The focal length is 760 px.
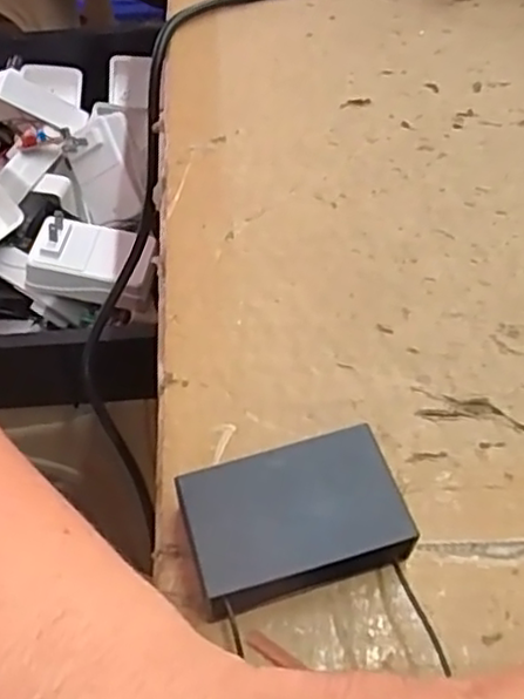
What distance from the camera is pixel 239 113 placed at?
0.271 metres

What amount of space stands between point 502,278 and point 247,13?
6.52 inches

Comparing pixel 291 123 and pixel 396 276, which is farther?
pixel 291 123

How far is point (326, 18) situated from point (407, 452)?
198 mm

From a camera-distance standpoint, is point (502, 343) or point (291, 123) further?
point (291, 123)

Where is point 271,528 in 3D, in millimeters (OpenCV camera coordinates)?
(2, 39, 175)

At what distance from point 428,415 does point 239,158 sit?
111mm

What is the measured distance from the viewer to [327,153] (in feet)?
0.867

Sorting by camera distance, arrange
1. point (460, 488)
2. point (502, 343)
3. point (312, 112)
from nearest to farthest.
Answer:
point (460, 488), point (502, 343), point (312, 112)

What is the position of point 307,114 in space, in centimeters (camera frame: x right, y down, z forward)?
(1.7, -8.7, 27.5)

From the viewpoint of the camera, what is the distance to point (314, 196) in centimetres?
25.2

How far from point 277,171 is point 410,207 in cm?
4.7

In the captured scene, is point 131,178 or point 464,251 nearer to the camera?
point 464,251

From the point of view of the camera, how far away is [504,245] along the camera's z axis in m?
0.242

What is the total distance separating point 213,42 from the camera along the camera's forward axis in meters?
0.301

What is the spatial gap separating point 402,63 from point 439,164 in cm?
5.7

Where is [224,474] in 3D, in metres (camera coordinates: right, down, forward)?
(-0.009, 0.029, 0.181)

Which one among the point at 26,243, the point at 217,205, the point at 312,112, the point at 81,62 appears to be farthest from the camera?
the point at 81,62

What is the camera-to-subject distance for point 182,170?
0.258m

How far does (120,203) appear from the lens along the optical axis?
23.30 inches

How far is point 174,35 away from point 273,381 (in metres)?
0.170

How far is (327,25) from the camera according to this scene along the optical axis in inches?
12.16

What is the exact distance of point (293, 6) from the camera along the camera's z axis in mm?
316
